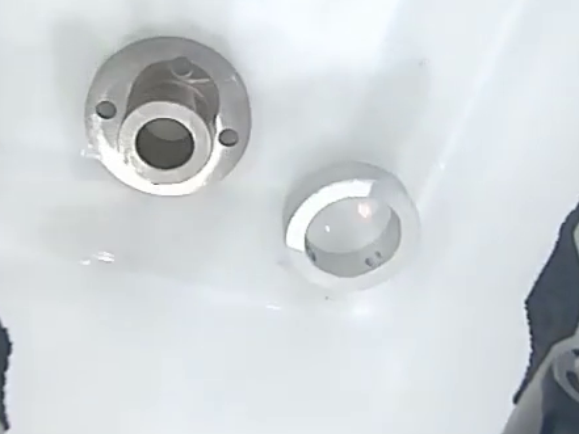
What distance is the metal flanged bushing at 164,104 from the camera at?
I'd say 7.6 inches.

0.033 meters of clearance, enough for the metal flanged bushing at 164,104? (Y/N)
N

